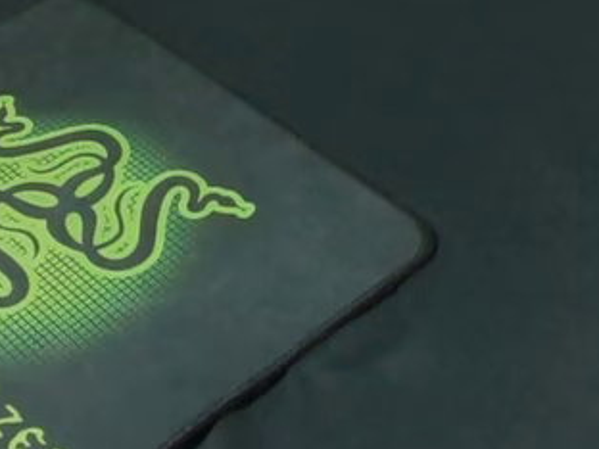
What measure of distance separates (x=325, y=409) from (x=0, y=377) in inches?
5.02

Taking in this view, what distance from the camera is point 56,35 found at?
23.96 inches

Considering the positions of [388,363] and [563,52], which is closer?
[388,363]

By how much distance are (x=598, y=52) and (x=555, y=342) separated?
0.604 ft

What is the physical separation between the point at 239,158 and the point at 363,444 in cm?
16.2

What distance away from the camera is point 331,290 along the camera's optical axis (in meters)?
0.476

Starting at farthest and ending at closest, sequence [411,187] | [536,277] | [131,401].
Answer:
[411,187] → [536,277] → [131,401]

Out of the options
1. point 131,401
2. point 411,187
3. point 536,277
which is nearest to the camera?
point 131,401

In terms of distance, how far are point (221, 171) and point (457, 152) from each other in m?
0.108

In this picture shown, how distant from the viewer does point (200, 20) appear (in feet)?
2.018

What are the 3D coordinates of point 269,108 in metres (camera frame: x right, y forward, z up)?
(-0.014, 0.561, 0.056)

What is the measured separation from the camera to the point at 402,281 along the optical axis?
1.574ft

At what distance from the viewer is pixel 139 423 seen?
0.436 metres

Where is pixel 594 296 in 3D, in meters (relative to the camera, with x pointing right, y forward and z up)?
(0.118, 0.469, -0.029)

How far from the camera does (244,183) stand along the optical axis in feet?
1.714

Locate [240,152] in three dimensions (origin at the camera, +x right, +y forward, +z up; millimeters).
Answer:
(-27, 537, 33)

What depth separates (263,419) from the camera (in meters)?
0.436

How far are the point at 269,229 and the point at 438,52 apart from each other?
14.6 cm

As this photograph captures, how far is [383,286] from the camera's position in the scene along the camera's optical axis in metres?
0.476

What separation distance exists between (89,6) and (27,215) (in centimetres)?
15.6

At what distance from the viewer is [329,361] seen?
0.453 metres

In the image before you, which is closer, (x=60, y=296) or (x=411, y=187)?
(x=60, y=296)

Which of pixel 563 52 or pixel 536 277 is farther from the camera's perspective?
pixel 563 52
